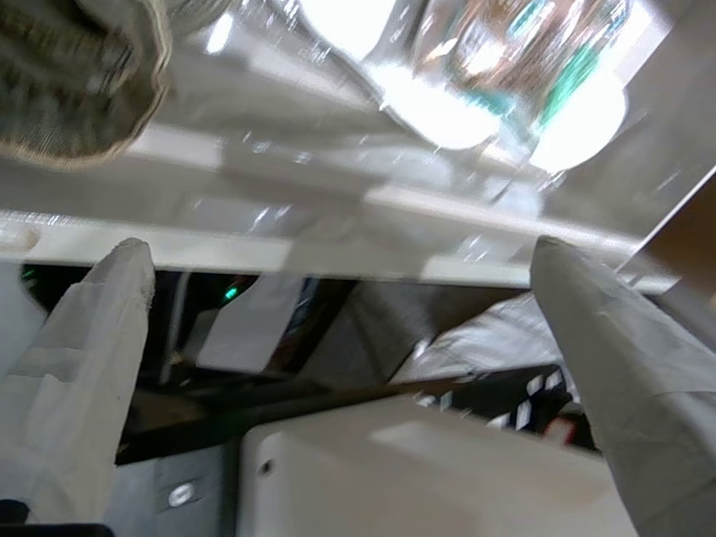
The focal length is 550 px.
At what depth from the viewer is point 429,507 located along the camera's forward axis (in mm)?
316

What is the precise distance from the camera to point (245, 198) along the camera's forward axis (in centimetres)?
26.0

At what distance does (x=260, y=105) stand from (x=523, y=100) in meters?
0.269

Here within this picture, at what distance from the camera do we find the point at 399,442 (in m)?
0.380

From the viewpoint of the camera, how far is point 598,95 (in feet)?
2.227

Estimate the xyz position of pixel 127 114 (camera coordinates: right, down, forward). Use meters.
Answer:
(-0.075, -0.050, 0.173)

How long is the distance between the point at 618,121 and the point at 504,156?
20.3 cm

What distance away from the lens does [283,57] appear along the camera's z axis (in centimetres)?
44.3

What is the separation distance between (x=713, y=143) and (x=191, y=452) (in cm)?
69.2

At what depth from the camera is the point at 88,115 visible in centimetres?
17.7

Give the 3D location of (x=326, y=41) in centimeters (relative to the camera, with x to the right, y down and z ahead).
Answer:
(-2.4, -17.1, 41.8)

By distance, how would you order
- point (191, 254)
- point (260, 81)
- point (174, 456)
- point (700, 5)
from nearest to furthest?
point (191, 254)
point (174, 456)
point (260, 81)
point (700, 5)

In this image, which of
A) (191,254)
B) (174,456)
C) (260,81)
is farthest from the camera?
(260,81)

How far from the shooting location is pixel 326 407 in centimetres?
43.6

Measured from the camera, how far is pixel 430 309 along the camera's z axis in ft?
4.049

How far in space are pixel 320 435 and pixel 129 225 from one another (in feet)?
0.781

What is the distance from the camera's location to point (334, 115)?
0.485m

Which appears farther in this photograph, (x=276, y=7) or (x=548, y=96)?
(x=548, y=96)

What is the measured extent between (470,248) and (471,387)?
0.232 metres

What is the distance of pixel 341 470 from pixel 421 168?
294 mm

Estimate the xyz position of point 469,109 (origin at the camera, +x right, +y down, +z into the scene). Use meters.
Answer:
(0.104, -0.149, 0.535)

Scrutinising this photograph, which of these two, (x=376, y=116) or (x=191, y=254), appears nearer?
(x=191, y=254)

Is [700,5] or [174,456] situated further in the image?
[700,5]
